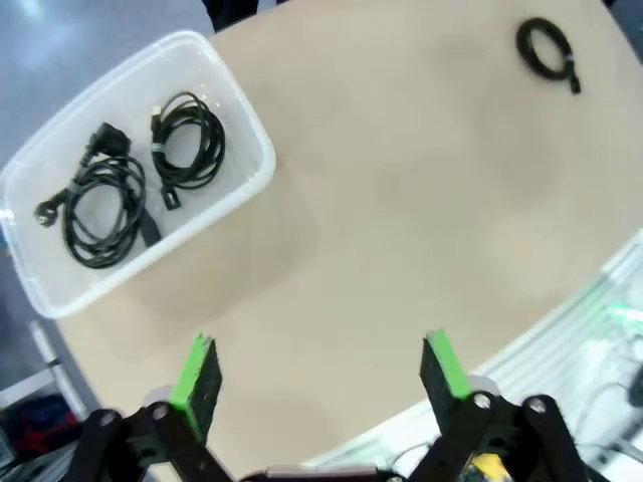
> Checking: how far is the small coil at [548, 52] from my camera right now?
approximately 0.472 metres
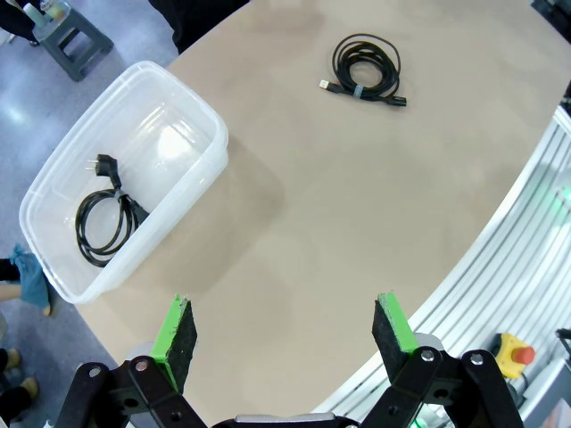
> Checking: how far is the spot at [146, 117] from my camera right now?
approximately 0.487 metres
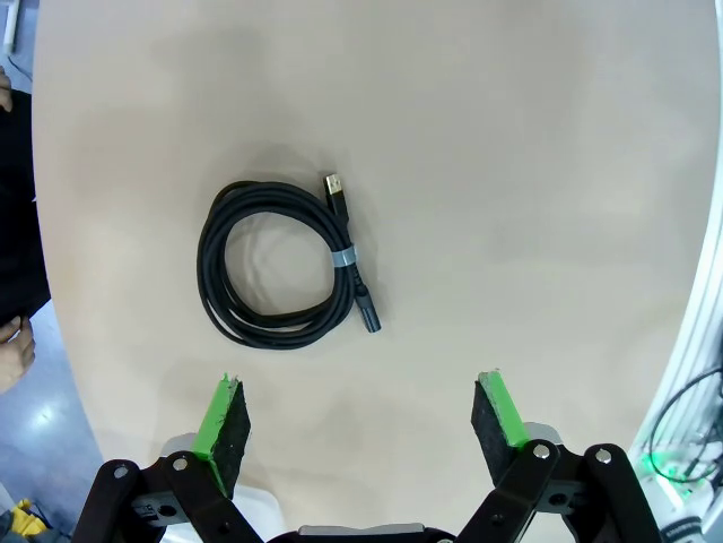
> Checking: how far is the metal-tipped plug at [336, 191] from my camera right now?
approximately 0.267 metres
